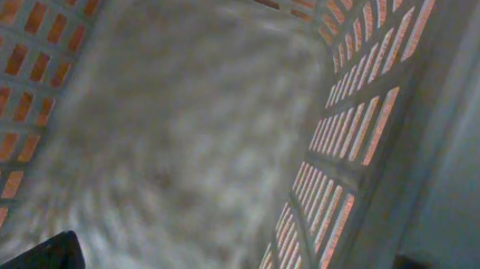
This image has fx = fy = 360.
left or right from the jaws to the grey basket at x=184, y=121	left
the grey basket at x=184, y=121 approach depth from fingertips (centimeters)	19.0
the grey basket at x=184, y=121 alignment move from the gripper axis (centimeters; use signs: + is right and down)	(-6.3, 5.5)
